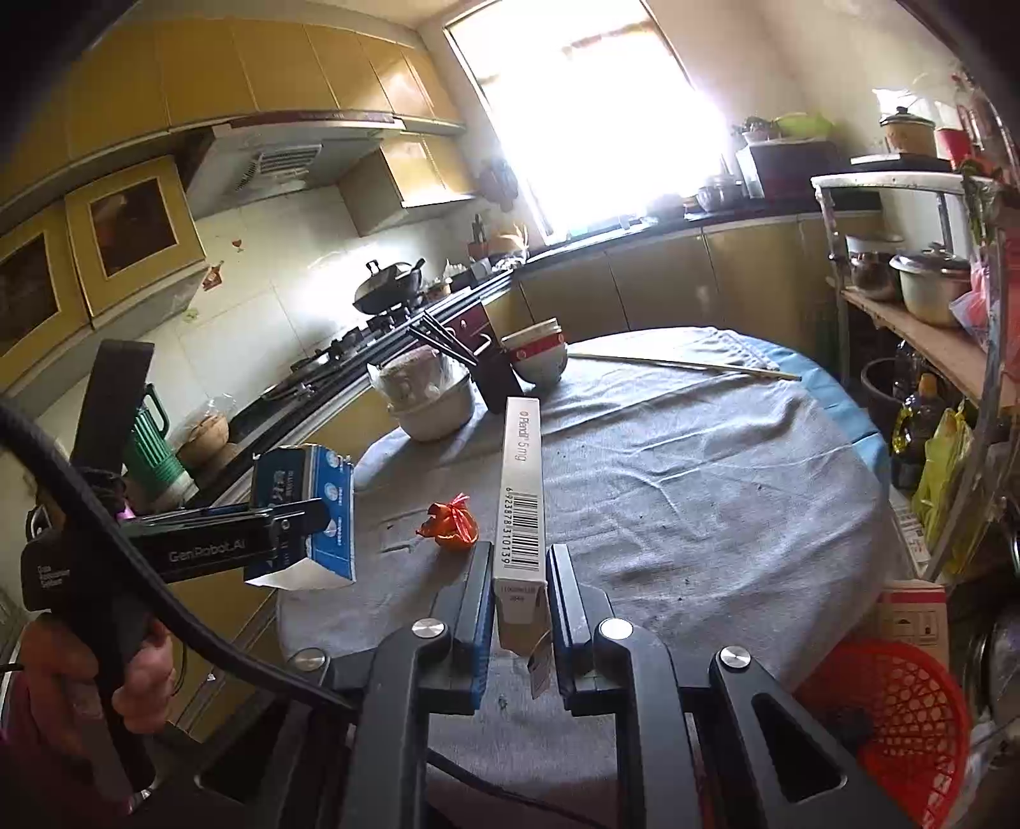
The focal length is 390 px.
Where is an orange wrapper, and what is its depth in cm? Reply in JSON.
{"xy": [450, 527], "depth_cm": 42.5}
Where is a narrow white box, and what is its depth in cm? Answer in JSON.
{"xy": [524, 485], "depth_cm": 12.2}
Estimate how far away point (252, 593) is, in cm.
61.7
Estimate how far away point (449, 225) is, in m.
2.11
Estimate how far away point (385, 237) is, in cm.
174.0
